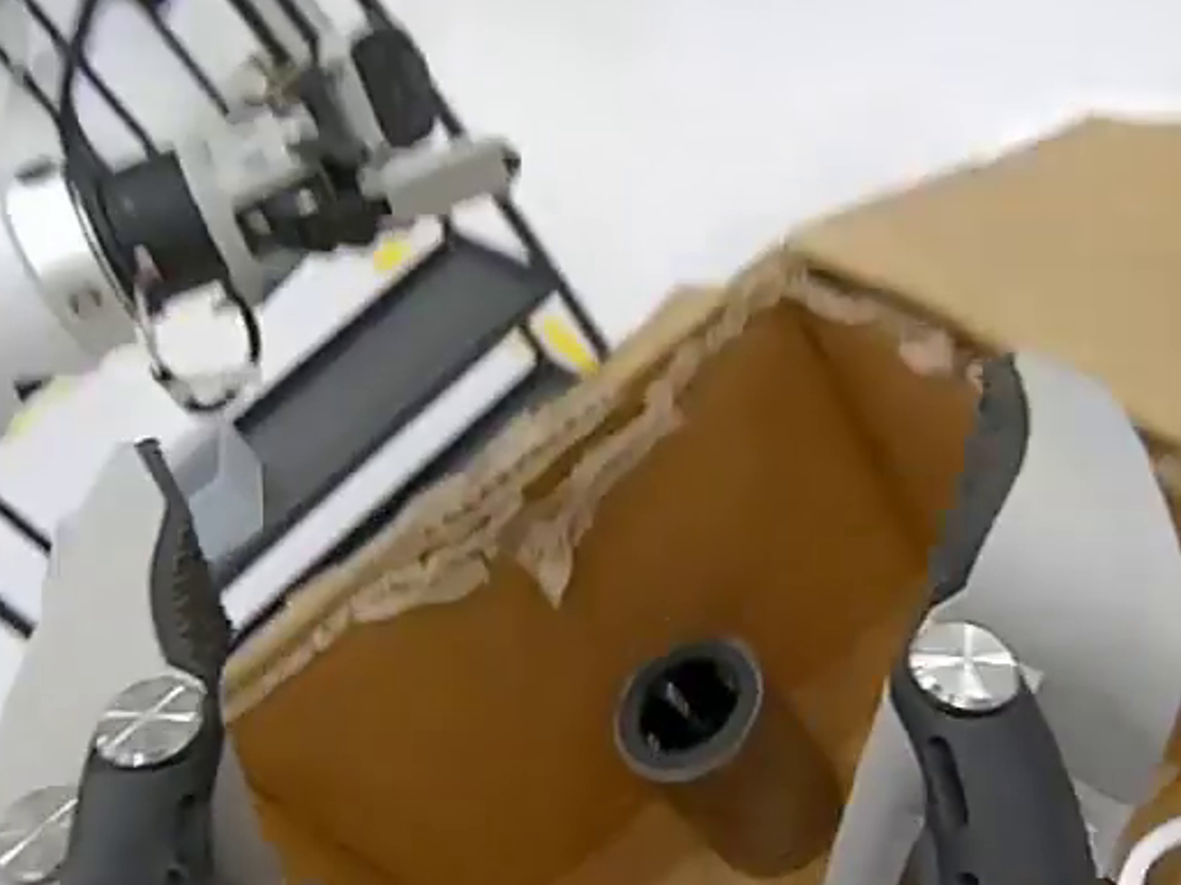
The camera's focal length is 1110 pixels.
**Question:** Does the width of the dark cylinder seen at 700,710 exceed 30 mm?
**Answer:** Yep

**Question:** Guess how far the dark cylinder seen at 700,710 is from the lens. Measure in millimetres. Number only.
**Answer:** 349

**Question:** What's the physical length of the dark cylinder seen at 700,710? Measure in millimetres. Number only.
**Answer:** 83

